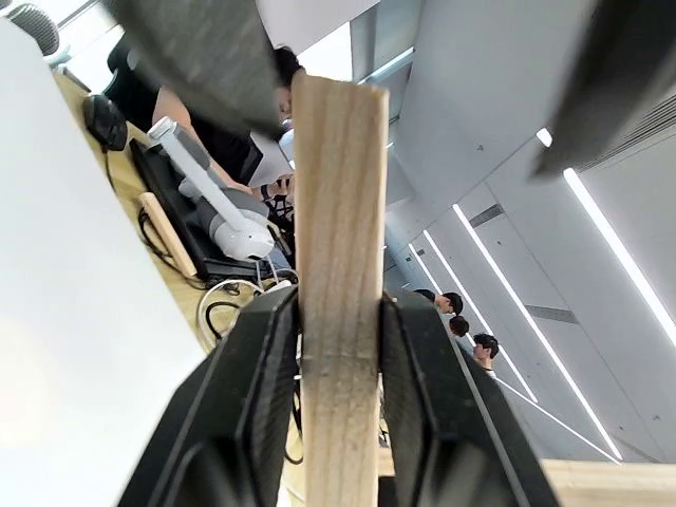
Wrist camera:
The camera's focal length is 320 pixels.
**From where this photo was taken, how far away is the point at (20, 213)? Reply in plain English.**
Around 26.7 cm.

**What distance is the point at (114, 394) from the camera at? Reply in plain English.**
25.5 cm from the camera.

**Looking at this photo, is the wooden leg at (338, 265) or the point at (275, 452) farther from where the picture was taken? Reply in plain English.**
That would be the wooden leg at (338, 265).

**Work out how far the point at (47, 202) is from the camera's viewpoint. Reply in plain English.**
It's about 30.2 cm away.

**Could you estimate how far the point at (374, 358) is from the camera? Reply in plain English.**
The camera is 8.9 cm from the point at (374, 358).

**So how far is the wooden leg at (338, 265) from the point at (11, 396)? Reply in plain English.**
23.2 cm or so.

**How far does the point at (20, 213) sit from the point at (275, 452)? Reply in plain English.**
~33.4 cm

